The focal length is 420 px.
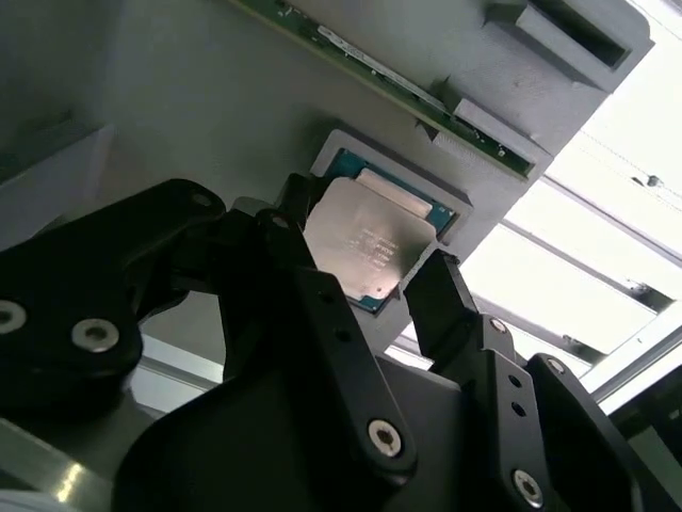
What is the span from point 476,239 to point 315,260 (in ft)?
0.213

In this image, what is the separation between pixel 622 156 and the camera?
0.157m

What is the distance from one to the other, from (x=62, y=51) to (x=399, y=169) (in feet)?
0.381

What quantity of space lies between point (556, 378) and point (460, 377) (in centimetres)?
2.6

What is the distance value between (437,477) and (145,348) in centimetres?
18.4

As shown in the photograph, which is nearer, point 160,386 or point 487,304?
point 487,304

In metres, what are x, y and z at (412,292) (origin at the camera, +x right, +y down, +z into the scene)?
(0.026, 0.014, 0.149)

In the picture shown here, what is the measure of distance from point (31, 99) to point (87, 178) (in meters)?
0.030

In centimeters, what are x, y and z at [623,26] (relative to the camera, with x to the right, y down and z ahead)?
(7.4, -5.9, 10.9)

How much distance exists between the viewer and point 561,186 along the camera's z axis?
0.536ft

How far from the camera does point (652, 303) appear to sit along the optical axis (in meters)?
0.194

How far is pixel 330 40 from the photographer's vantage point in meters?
0.120

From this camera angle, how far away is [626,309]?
0.194m

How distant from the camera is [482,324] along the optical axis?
115 millimetres

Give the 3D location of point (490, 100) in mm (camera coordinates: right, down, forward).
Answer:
(50, -51, 139)

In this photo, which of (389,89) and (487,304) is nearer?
(389,89)

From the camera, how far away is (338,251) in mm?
156

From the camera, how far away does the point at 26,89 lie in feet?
0.463

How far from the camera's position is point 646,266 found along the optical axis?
0.183 metres

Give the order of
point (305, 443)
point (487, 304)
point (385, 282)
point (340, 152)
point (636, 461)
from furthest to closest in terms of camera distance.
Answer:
point (487, 304) → point (385, 282) → point (340, 152) → point (636, 461) → point (305, 443)

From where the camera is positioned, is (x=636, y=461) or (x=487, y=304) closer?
(x=636, y=461)

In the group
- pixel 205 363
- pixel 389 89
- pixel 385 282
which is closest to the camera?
pixel 389 89

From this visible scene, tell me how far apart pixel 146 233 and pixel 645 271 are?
201 mm
